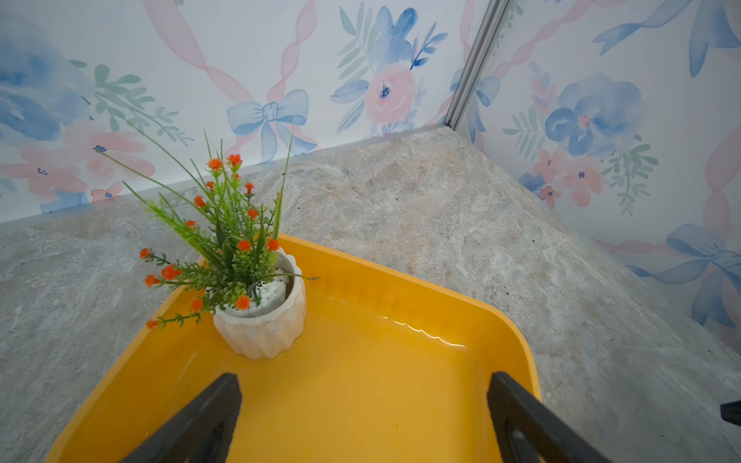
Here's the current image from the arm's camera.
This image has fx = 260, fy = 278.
**Tell me whether the jaws would still fall short of the potted gypsophila once pushed 200 mm along their axis.**
No.

**Going 72 mm along the direction the fingers point: short of the white pot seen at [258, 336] still?**
Yes.

**Measure the sideways offset of the white pot from the jaws. Answer in mm.**
Left by 97 mm.

